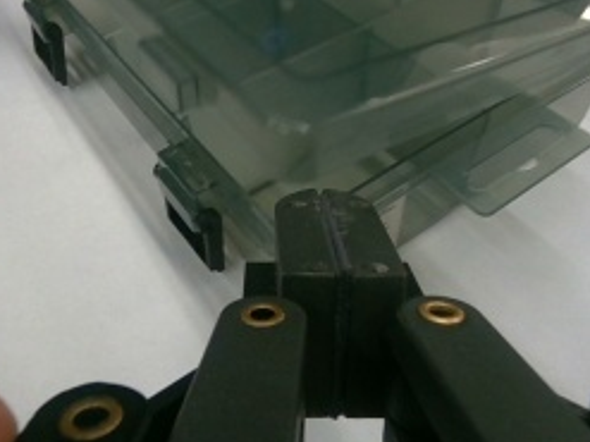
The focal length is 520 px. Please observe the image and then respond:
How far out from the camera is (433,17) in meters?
0.169

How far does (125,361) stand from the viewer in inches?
5.39

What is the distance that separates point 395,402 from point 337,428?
0.054 meters

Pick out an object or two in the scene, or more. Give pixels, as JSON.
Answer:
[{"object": "box", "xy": [352, 68]}]

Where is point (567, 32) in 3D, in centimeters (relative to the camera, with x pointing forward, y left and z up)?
(13.7, -7.0, 4.9)

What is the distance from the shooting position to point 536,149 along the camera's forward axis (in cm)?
13.2

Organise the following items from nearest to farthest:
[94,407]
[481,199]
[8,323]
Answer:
[94,407] → [481,199] → [8,323]

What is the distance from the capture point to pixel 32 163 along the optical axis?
0.187 metres

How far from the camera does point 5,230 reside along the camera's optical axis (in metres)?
0.168

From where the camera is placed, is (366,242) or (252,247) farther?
(252,247)

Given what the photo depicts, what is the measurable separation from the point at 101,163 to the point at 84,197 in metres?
0.016

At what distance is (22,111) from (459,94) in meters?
0.169

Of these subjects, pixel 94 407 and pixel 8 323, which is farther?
pixel 8 323

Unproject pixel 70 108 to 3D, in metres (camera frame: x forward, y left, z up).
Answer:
(0.206, 0.089, 0.044)

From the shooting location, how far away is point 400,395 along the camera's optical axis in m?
0.075

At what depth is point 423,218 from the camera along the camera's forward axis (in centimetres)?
15.4

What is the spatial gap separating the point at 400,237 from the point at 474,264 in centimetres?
2.3

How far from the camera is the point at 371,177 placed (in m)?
0.114
